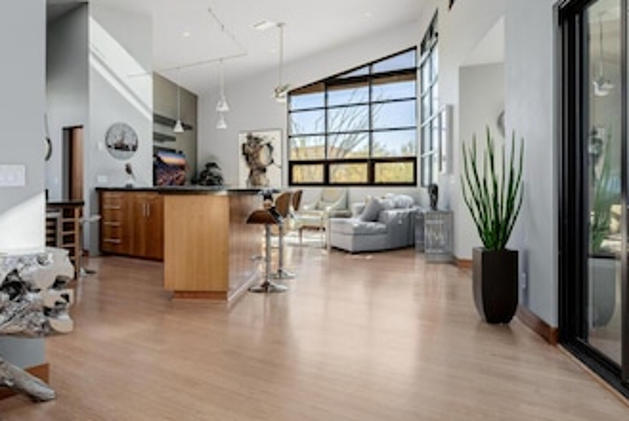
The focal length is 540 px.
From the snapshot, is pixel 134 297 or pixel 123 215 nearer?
pixel 134 297

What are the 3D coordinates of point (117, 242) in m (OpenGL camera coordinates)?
(-2.82, -0.44, -7.60)

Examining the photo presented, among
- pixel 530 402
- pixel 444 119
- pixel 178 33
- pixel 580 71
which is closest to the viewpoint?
pixel 530 402

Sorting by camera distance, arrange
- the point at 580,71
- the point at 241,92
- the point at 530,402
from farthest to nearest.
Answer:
the point at 241,92
the point at 580,71
the point at 530,402

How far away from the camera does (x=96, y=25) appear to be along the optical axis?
24.3ft

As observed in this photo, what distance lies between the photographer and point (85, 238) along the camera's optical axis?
25.1ft

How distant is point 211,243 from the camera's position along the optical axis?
4709mm

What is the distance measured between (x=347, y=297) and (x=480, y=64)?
3.32 m

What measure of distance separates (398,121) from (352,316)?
7073 mm

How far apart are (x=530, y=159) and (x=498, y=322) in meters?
1.22

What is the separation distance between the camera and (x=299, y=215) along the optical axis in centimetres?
1007

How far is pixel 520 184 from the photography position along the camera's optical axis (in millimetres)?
4145

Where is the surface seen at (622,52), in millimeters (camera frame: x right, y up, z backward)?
(1547, 800, -2720)

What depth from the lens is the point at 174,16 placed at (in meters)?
8.21

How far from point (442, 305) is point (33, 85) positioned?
3.54 meters

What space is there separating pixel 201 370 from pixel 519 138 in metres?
2.92

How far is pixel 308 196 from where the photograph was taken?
453 inches

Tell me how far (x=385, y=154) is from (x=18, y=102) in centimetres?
873

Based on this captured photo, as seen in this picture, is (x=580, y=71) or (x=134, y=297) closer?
(x=580, y=71)

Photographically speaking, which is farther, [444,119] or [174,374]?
[444,119]

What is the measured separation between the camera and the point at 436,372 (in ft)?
9.86

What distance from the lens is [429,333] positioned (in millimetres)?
3781

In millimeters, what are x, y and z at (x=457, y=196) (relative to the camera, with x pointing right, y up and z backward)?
(1826, 197, -6922)
